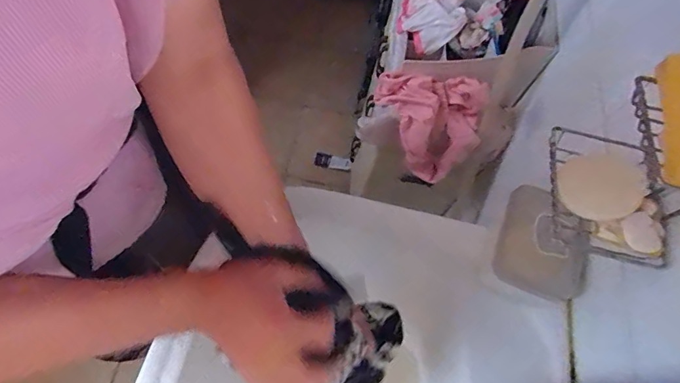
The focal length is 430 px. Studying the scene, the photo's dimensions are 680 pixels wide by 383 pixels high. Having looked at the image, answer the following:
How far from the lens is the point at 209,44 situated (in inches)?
12.67

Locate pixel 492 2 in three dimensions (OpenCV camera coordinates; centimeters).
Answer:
(26.1, -32.7, 76.7)

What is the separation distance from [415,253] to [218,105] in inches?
13.04

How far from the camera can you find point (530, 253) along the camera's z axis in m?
0.508

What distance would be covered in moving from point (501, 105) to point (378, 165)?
0.310 m

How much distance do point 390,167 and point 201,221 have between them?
58.5cm

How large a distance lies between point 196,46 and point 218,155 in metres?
0.088

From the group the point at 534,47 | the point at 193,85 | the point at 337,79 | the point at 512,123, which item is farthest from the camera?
the point at 337,79

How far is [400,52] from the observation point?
2.777 ft

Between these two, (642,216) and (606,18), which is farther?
(606,18)

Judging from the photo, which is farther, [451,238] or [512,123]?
[512,123]

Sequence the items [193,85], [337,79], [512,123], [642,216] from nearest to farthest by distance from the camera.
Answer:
[193,85], [642,216], [512,123], [337,79]

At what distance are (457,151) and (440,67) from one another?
156 millimetres

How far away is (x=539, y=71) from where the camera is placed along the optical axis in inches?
29.11

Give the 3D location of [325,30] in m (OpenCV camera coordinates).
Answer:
(-0.063, -0.671, 1.773)

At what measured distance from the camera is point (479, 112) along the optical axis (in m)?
0.777

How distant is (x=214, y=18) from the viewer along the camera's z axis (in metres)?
0.320

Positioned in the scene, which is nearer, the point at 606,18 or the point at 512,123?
the point at 606,18

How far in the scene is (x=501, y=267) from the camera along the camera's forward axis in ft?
1.693

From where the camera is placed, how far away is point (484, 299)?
1.716ft

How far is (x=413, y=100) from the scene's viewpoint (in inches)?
30.55

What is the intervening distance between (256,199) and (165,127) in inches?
3.94

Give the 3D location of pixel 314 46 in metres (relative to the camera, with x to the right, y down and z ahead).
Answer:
(-0.112, -0.606, 1.772)
